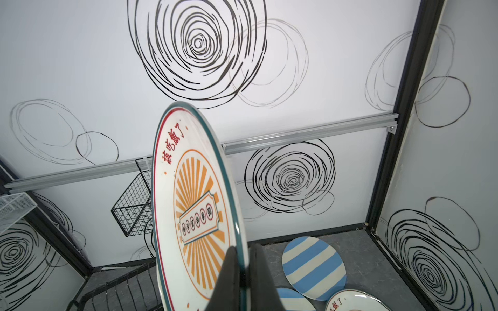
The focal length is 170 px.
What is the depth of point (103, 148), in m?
0.540
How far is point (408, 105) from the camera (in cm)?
48.4
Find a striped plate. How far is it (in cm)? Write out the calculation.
Pixel: (312, 261)
Endpoints: (292, 285), (334, 249)
Apparent span = sqrt((334 - 292)^2 + (285 - 249)^2) = 55 px
Real span ≈ 19.8 cm
Depth = focal length * real span / apparent span = 170 * 19.8 / 55 = 61.2 cm
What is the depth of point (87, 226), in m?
0.692
